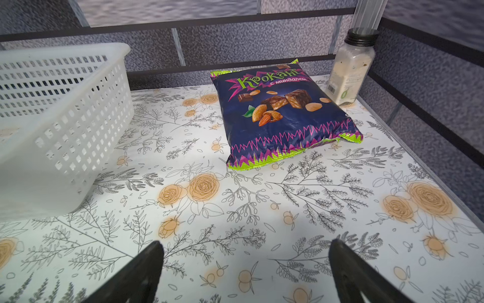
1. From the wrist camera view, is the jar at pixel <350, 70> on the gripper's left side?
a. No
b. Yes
a. No
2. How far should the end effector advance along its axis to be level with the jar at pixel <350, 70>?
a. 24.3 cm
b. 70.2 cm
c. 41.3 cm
a. 24.3 cm
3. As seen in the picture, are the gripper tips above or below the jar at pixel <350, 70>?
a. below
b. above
a. below
